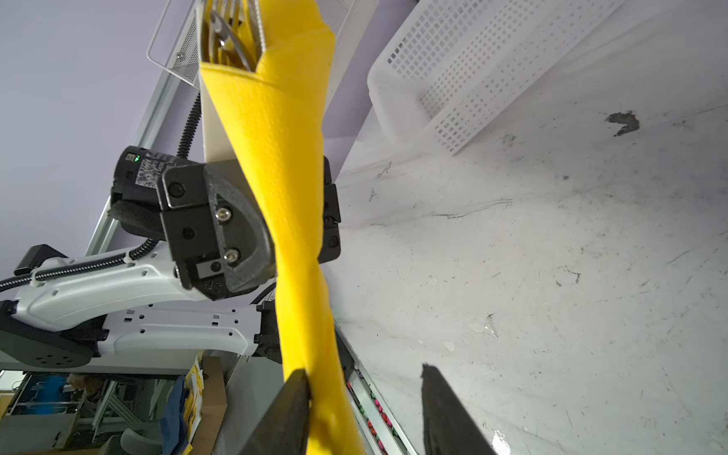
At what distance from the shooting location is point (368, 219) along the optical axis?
576 millimetres

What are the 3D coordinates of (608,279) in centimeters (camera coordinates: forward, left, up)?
(27.1, -23.5, -4.6)

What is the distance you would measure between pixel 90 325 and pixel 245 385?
0.481m

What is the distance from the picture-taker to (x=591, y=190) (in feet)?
0.992

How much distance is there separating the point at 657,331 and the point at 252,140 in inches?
13.24

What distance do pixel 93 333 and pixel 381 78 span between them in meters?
0.572

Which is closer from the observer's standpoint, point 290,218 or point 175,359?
point 290,218

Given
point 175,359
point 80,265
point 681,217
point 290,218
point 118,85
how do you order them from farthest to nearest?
point 175,359 → point 118,85 → point 80,265 → point 681,217 → point 290,218

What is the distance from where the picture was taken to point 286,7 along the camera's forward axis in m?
0.092

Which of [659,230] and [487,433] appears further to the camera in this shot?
[487,433]

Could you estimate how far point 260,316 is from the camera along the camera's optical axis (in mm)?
450

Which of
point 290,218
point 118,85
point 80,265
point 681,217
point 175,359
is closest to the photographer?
point 290,218

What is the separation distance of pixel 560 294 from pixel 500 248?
81 mm

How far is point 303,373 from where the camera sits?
8.9cm

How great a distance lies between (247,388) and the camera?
72.0 cm

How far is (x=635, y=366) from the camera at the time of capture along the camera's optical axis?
9.48 inches

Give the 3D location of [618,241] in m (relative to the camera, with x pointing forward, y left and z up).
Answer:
(0.273, -0.247, -0.013)

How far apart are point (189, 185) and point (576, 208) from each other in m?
0.363

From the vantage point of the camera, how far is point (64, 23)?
1.457ft

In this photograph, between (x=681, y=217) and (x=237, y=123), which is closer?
(x=237, y=123)

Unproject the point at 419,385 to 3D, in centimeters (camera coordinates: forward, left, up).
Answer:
(37.9, -7.4, -19.8)

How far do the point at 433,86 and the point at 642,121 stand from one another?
0.341 metres

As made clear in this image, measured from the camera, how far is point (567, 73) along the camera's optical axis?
1.186 ft
